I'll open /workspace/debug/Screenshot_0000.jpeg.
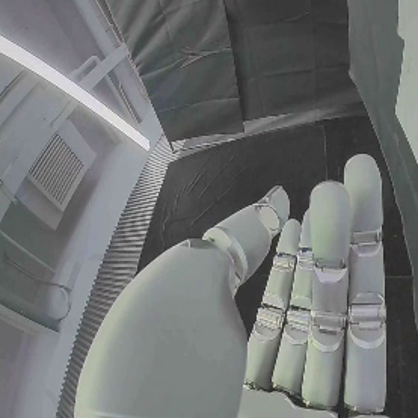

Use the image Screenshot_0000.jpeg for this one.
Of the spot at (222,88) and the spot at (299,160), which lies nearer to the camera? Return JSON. {"result": "spot at (299,160)"}
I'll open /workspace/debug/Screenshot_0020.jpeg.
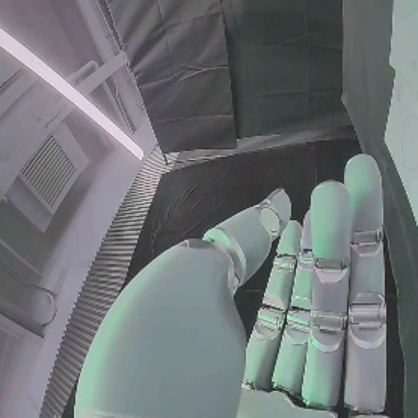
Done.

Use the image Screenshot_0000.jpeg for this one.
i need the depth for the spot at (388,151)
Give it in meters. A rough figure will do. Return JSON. {"result_m": 0.3}
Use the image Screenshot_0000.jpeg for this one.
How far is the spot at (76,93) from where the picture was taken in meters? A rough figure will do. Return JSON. {"result_m": 1.3}
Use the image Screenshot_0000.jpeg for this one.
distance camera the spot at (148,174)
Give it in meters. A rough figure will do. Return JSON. {"result_m": 1.7}
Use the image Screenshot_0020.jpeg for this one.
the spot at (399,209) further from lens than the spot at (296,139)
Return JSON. {"result": false}
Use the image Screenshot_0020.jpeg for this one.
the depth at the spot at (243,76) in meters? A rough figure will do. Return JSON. {"result_m": 1.0}
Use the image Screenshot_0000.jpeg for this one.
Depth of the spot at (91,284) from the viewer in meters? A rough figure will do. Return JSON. {"result_m": 1.2}
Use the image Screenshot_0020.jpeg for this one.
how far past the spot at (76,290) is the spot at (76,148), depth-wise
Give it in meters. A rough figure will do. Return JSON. {"result_m": 0.7}
